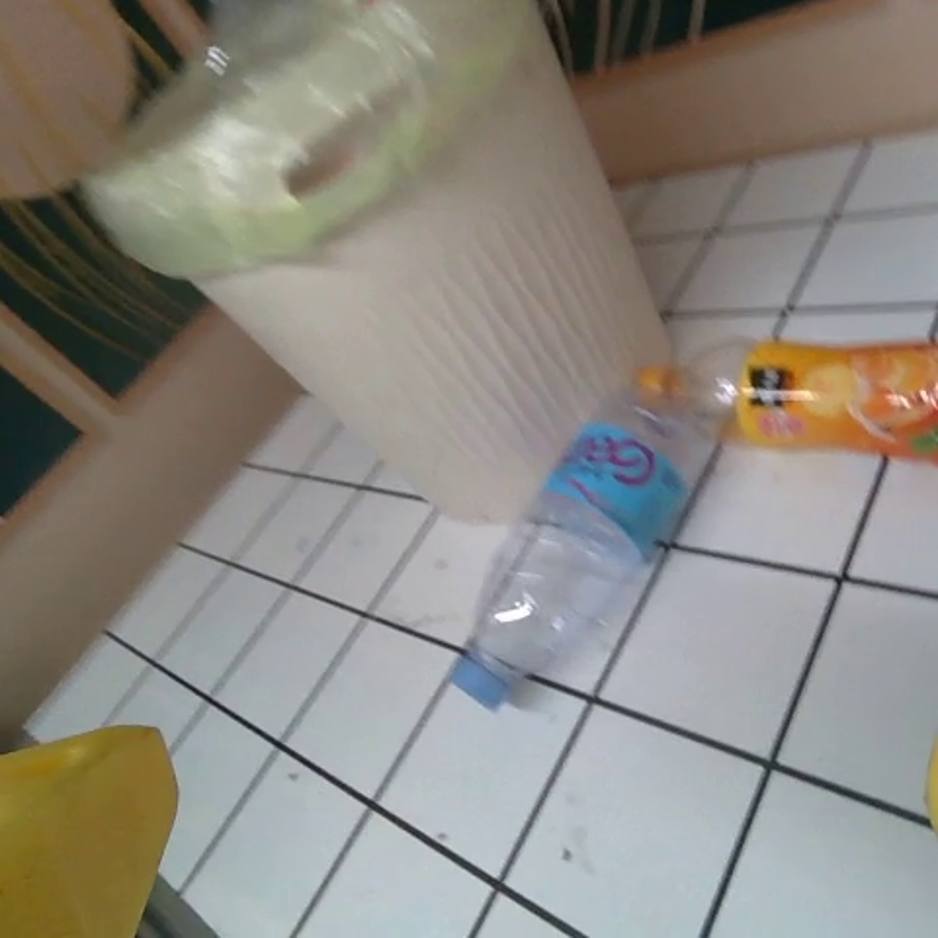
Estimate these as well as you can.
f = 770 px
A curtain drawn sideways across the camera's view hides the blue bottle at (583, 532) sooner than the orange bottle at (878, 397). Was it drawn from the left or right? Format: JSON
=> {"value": "left"}
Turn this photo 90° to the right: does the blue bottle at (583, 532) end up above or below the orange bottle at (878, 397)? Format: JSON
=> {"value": "above"}
